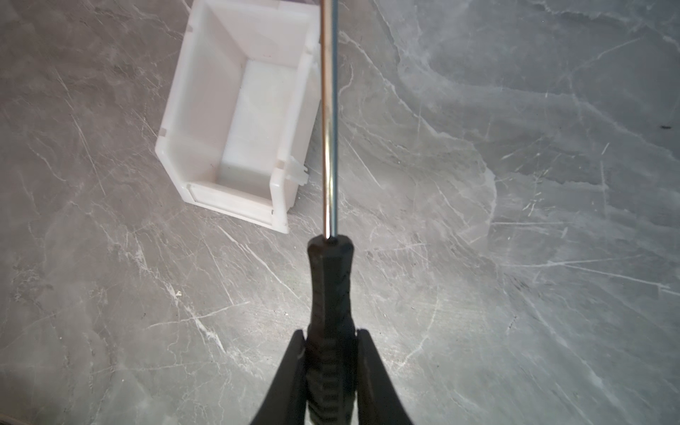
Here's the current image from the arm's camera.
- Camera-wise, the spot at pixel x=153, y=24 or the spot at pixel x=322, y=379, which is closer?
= spot at pixel x=322, y=379
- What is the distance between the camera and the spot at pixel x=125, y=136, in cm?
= 31.4
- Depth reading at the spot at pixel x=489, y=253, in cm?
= 23.6
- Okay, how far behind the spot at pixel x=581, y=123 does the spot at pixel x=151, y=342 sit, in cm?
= 6.5
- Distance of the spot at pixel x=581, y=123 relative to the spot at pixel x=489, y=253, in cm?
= 14.4
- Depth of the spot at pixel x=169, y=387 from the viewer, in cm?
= 28.6
